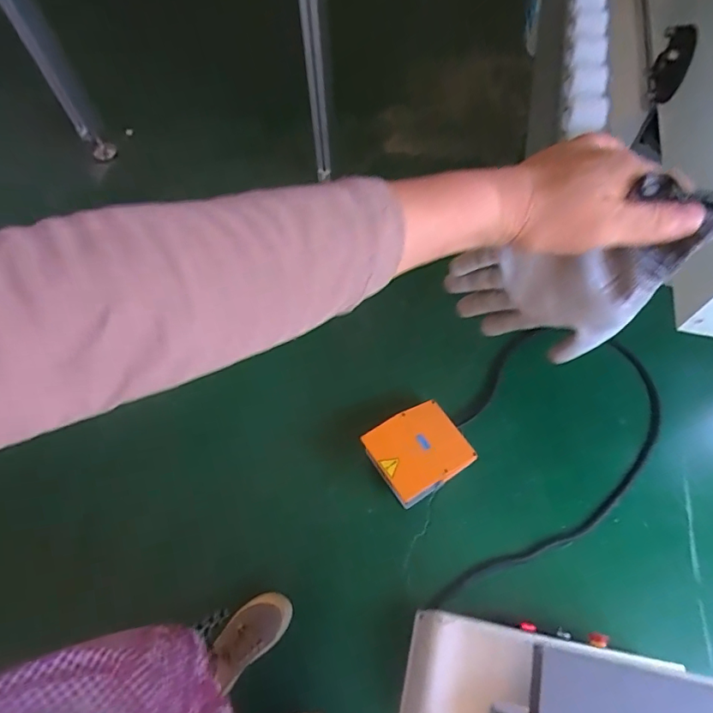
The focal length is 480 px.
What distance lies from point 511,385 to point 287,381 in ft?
1.942

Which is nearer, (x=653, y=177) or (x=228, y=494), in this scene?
(x=653, y=177)

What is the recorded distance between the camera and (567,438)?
1.233 meters

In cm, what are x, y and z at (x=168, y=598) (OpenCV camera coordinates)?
(-45.2, 58.3, 115.9)

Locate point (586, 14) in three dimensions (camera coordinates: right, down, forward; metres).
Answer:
(0.197, -0.292, 0.420)

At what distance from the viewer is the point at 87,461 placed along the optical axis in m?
1.122

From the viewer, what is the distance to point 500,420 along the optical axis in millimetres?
1219

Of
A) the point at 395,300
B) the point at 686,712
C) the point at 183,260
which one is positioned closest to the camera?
the point at 183,260

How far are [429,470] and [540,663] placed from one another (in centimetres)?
77.9

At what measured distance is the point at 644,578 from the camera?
1.052 m

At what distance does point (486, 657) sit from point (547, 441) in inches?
38.89

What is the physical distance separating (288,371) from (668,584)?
97.4 centimetres

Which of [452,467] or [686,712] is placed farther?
[452,467]

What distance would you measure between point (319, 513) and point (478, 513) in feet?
1.284

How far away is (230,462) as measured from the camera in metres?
1.188

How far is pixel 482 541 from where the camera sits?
1088 millimetres

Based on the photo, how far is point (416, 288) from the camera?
3.291 ft

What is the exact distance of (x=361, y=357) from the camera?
111.8 cm

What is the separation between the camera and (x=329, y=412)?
1.199 meters

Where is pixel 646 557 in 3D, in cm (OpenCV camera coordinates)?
(66.5, 46.1, 107.6)

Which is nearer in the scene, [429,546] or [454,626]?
[454,626]

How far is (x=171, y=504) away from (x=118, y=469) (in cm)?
14.9

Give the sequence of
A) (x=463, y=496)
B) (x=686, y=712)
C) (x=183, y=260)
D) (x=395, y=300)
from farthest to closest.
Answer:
(x=463, y=496), (x=395, y=300), (x=686, y=712), (x=183, y=260)
